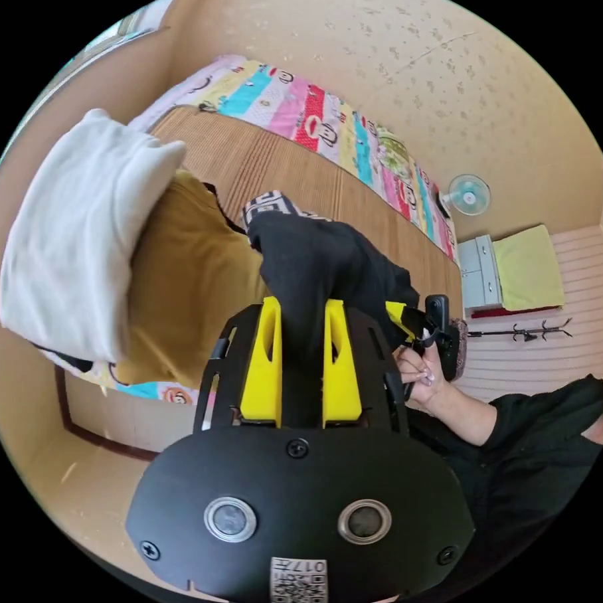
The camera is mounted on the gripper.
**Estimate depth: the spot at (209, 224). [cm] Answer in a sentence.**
The spot at (209, 224) appears at a camera distance of 25.8 cm.

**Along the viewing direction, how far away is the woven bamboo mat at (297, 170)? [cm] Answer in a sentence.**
Seen from the camera, the woven bamboo mat at (297, 170) lies at a depth of 55.2 cm.

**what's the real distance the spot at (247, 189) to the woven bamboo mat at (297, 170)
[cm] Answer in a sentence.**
The distance of the spot at (247, 189) from the woven bamboo mat at (297, 170) is about 21.1 cm.

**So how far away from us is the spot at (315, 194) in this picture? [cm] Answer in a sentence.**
From the viewpoint of this photo, the spot at (315, 194) is 57.4 cm away.

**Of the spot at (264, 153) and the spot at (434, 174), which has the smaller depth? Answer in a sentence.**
Measured from the camera, the closer of the spot at (264, 153) and the spot at (434, 174) is the spot at (264, 153).

